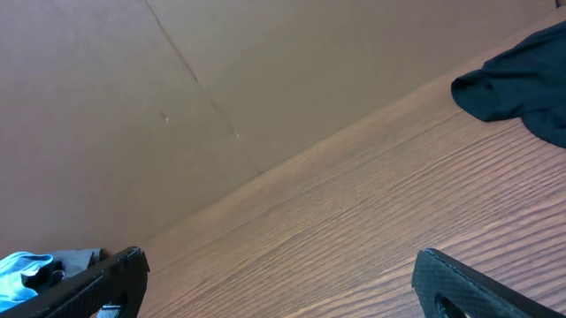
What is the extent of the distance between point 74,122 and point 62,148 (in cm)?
7.1

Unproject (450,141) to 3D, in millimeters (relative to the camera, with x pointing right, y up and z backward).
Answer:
(237, 22, -397)

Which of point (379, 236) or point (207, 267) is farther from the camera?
point (207, 267)

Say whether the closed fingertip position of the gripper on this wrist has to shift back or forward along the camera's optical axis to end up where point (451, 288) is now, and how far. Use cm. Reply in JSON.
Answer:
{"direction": "back", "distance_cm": 1.9}

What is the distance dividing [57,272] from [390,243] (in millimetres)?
683

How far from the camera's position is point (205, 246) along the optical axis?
0.524 m

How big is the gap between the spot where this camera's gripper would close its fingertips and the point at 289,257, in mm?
303

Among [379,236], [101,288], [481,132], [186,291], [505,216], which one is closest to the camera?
[101,288]

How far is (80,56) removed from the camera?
529mm

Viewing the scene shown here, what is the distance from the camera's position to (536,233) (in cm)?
24.0

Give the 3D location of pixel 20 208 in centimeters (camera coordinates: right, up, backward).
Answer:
(-59.5, -11.7, -65.1)

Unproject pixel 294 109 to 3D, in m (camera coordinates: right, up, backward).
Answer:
(0.030, 0.102, -0.601)

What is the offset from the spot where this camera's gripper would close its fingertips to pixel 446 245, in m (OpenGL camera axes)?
(0.161, -0.050, -0.181)

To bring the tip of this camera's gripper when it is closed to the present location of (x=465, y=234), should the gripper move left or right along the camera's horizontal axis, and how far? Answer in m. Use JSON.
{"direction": "right", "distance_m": 0.178}

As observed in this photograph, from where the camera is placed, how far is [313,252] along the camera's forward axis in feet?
1.196

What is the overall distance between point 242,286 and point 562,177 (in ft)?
1.213

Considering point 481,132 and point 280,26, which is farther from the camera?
point 280,26

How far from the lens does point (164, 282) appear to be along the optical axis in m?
0.500

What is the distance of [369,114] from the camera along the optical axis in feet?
2.014

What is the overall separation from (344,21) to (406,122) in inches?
8.76

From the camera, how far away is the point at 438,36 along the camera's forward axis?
0.561m

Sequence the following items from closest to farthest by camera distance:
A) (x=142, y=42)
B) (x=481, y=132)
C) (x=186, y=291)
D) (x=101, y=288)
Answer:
1. (x=101, y=288)
2. (x=481, y=132)
3. (x=186, y=291)
4. (x=142, y=42)

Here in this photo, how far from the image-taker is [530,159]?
30.4 centimetres

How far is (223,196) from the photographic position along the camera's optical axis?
0.673m

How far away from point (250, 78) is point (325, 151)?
210 millimetres

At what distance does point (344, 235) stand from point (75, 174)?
596mm

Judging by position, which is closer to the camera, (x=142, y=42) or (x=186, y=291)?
(x=186, y=291)
